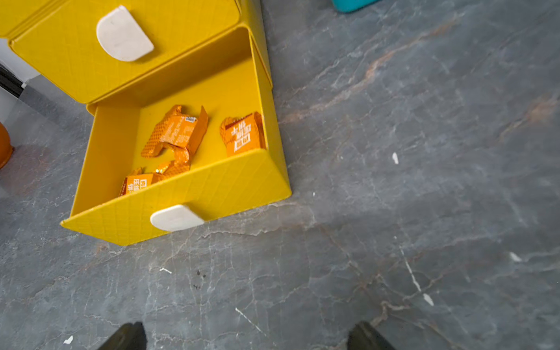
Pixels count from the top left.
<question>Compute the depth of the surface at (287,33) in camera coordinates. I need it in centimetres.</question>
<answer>31.8 cm</answer>
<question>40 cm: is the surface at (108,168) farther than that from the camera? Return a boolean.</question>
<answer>false</answer>
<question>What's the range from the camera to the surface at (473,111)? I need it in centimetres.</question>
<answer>20.4 cm</answer>
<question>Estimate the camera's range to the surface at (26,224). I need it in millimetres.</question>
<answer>328 mm</answer>
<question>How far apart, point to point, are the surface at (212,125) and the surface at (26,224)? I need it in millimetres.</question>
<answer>311 mm</answer>
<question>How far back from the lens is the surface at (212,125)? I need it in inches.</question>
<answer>11.1 in</answer>
